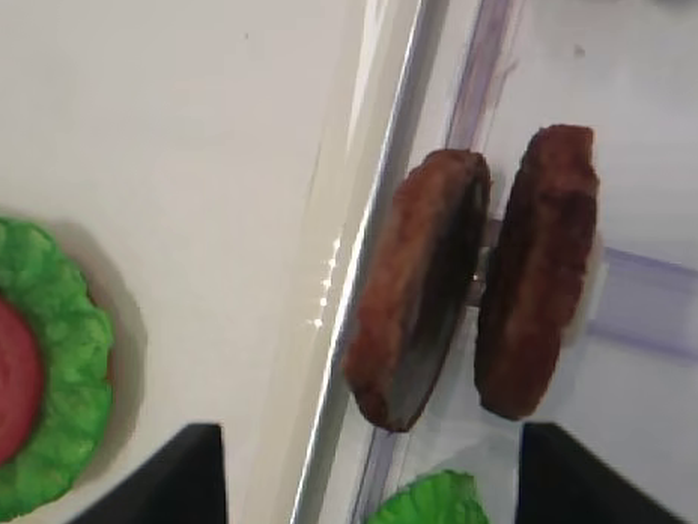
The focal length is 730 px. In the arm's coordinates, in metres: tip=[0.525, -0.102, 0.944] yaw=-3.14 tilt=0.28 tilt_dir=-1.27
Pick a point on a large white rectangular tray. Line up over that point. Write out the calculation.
Large white rectangular tray: at (139, 118)
Spot straight below the gripper: (391, 385)
Offset right in the image ~ -0.102 m
Offset up in the image ~ 0.083 m
Image right, in the arm's axes = (cos(yaw), sin(yaw)) = (cos(-3.14), sin(-3.14)) = (-1.000, -0.002)
Image up, in the arm's axes = (-sin(yaw), cos(yaw)) = (0.002, -1.000)
Move = offset right * image right + offset up * image up = -0.102 * (-1.000, -0.002) + 0.083 * (0.002, -1.000) = (0.102, -0.083) m
New position = tip + move = (0.525, -0.102) + (0.102, -0.083) = (0.627, -0.185) m
Distance to move = sqrt(0.102**2 + (-0.083)**2) = 0.132 m
Lined up before the move (within 0.02 m)? 0.132 >= 0.02, so no
